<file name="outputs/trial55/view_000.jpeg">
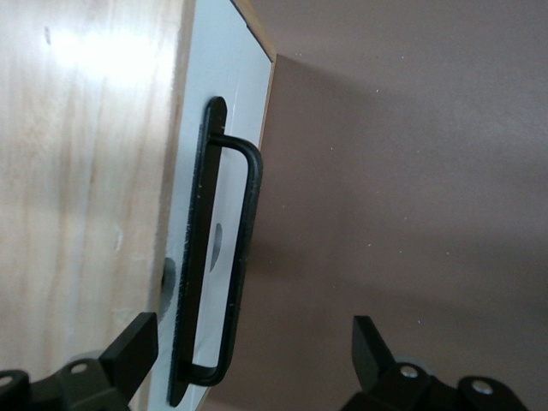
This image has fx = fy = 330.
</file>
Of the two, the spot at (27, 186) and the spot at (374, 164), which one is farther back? spot at (374, 164)
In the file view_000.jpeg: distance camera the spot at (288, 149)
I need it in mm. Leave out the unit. 346
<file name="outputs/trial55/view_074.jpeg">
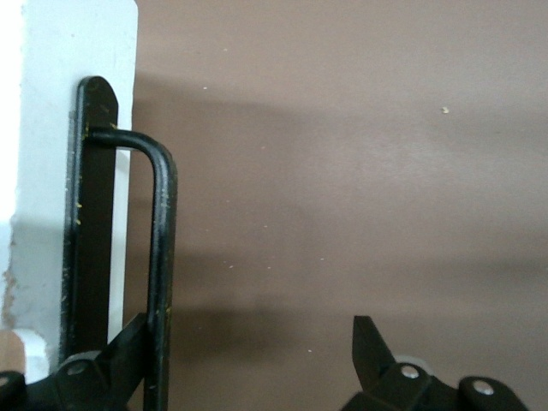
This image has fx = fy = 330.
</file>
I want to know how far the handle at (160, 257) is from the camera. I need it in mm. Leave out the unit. 131
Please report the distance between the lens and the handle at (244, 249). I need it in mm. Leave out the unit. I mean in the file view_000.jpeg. 192
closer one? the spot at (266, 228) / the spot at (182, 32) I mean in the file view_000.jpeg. spot at (182, 32)
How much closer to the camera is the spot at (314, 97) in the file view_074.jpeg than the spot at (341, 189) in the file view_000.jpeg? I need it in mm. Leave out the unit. 58
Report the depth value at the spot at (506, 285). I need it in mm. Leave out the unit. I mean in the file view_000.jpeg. 332
